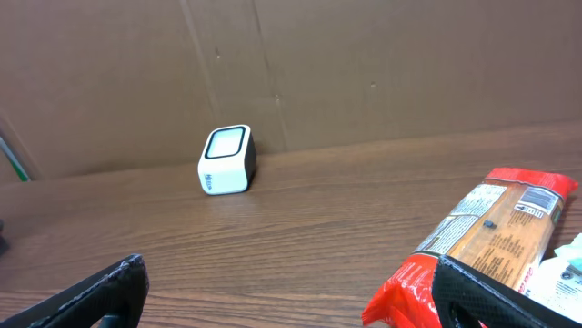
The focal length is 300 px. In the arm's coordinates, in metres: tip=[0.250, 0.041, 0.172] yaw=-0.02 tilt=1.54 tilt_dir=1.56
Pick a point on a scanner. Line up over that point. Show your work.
Scanner: pixel (226, 161)
Spot straight below the gripper: below the picture
Gap right in the picture ≈ -0.142 m
Gap up in the picture ≈ 0.396 m
Picture right, in the arm's axes = (cos(yaw), sin(yaw)) = (cos(-0.02), sin(-0.02)) = (1.000, -0.020)
Picture up, in the arm's axes = (-sin(yaw), cos(yaw)) = (0.020, 1.000)
Move = gap right × picture right + gap up × picture up = -0.142 × (1.000, -0.020) + 0.396 × (0.020, 1.000) = (-0.134, 0.399) m
New position = tip + move = (0.250, 0.041) + (-0.134, 0.399) = (0.116, 0.440) m
Length of the move = √((-0.134)² + 0.399²) = 0.421 m
Lined up to begin with (within 0.02 m)? 0.421 ≥ 0.02, so no
